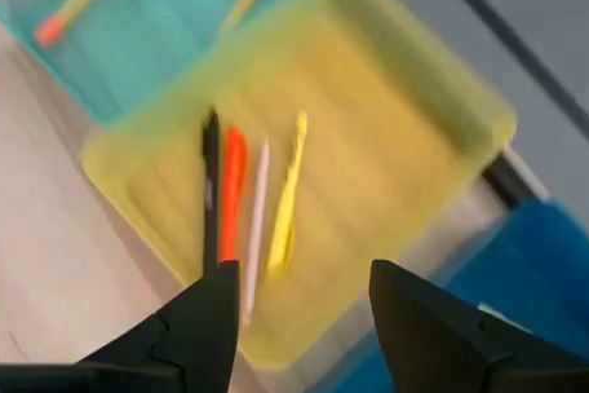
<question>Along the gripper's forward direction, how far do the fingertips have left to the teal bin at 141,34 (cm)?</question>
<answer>30.3 centimetres.</answer>
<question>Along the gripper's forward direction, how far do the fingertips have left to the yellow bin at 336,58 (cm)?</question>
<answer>31.0 centimetres.</answer>
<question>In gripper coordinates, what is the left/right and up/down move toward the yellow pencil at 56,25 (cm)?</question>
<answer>Left by 20.0 centimetres; up by 7.3 centimetres.</answer>
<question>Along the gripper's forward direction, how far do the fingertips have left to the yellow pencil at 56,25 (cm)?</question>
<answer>29.5 centimetres.</answer>
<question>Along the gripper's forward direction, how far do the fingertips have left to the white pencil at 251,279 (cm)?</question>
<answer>18.2 centimetres.</answer>
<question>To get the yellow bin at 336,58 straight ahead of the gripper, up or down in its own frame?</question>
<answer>Up.</answer>
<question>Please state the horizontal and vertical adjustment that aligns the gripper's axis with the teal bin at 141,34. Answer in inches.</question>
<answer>Left by 5.1 inches; up by 2.6 inches.</answer>
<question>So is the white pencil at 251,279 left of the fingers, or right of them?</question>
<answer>Left.</answer>
